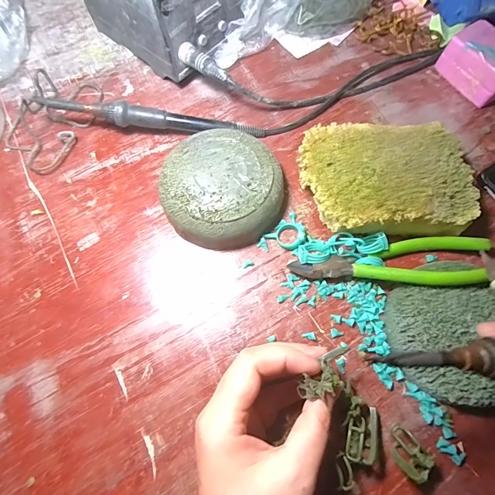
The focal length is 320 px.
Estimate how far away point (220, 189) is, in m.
0.265
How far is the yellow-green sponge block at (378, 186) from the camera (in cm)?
28.0
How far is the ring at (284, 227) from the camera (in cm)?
28.3
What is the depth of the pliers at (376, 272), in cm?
26.6
